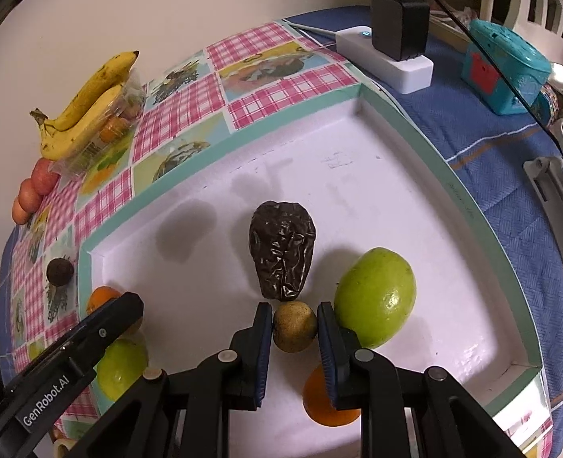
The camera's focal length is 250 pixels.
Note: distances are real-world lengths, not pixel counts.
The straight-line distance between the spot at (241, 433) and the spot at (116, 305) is 0.110 m.
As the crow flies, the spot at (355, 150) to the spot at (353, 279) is 0.102 m.
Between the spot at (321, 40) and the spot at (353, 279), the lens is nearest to the spot at (353, 279).
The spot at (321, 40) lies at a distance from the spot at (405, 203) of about 0.261 m.
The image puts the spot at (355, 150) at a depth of 0.165 m.
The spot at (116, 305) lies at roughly 0.117 m from the camera.
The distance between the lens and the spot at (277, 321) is 0.113 m.
